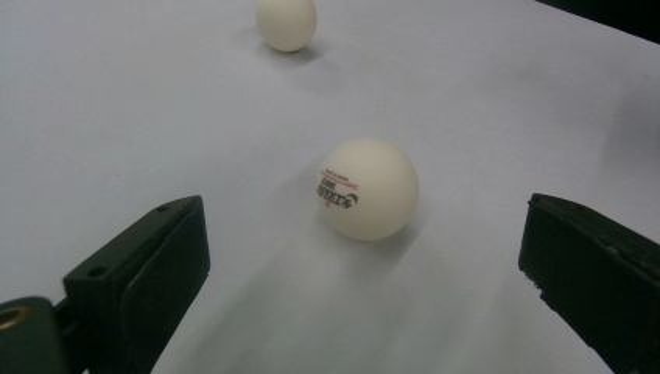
Estimate depth: the white ball at pixel x=368, y=190.
(1) 11.6 centimeters (2) 18.9 centimeters
=> (1) 11.6 centimeters
Set the gripper width for the white ball at pixel x=368, y=190: how wide is it?
(1) 8.4 centimeters (2) 5.6 centimeters (3) 3.7 centimeters (4) 12.7 centimeters
=> (3) 3.7 centimeters
